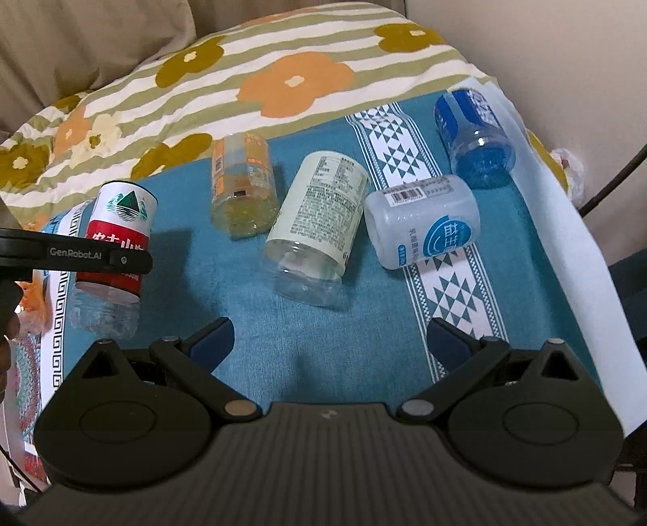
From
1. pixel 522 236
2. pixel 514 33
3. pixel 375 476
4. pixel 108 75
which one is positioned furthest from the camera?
pixel 108 75

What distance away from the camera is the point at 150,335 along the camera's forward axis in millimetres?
235

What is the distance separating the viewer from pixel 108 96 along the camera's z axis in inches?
30.78

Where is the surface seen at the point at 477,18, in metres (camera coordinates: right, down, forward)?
(0.455, -0.699, 0.626)

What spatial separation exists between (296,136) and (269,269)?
0.162m

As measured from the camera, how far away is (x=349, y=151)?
0.974ft

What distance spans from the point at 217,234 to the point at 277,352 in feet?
0.410

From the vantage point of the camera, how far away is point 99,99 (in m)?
0.783

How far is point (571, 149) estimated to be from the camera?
0.526 m

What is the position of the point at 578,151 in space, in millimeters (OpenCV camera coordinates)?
(603, -233, 506)

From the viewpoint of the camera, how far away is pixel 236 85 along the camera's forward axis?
676 mm

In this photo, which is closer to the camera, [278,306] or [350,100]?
[278,306]

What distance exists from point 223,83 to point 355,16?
52.5cm

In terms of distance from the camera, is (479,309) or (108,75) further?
(108,75)

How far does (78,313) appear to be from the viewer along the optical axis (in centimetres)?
15.5

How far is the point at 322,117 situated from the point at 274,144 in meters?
0.314

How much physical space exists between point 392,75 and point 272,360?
654mm

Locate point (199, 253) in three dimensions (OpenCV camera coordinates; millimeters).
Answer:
(-120, 4, 265)

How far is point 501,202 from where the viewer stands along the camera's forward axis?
249 mm

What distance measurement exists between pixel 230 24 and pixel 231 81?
587 mm

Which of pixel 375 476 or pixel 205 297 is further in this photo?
pixel 205 297

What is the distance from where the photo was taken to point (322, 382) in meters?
0.205

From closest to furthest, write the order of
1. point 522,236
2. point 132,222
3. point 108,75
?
point 132,222, point 522,236, point 108,75
